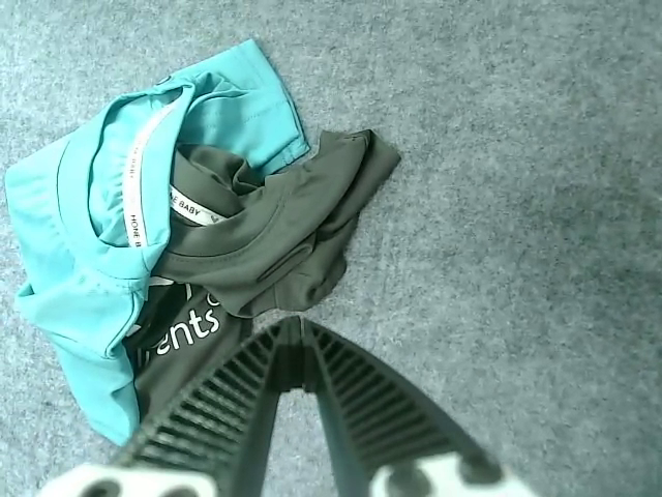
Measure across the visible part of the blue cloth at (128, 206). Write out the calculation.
Actual span ≈ 21.8 cm
Endpoints: (48, 337), (226, 51)
Span in pixels = √((226 - 48)² + (337 - 51)²) = 337 px
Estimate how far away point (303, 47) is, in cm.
32.2
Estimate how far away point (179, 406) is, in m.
0.097
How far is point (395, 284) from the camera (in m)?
0.285
